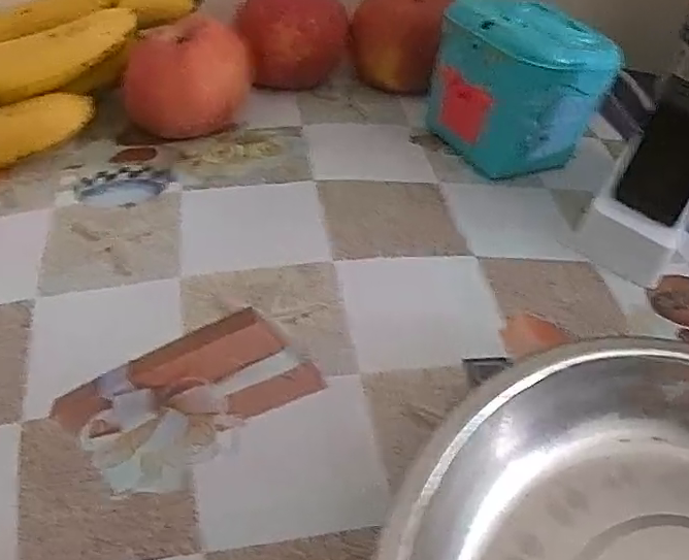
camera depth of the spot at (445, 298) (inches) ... 10.7
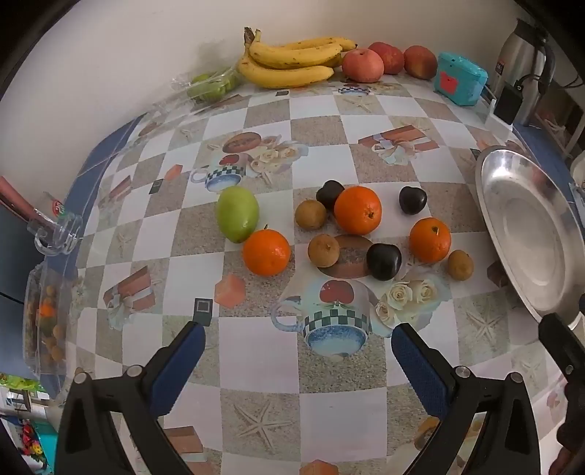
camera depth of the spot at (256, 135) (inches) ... 10.2
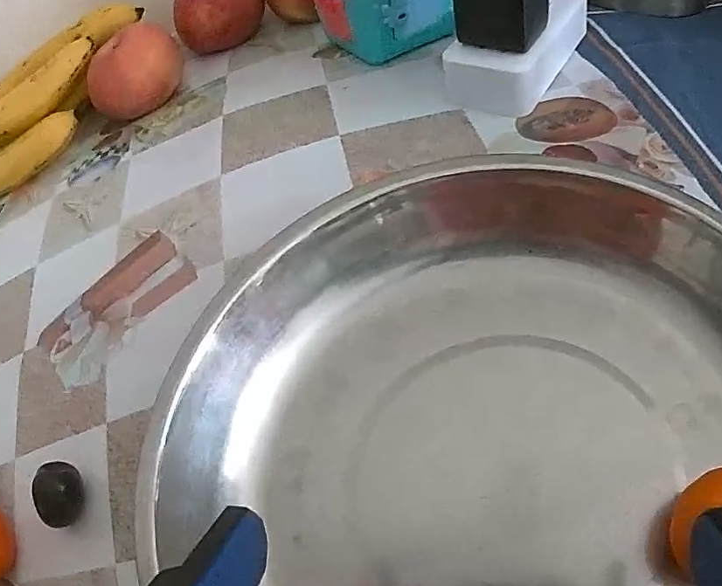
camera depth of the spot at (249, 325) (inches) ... 7.5
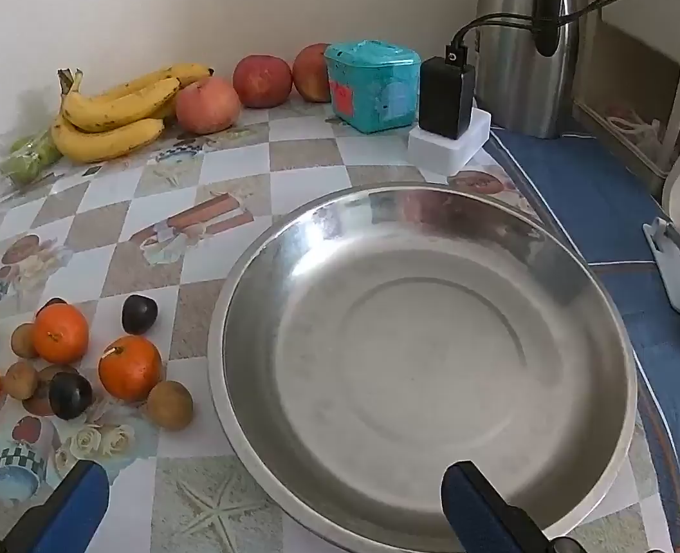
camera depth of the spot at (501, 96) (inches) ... 16.1
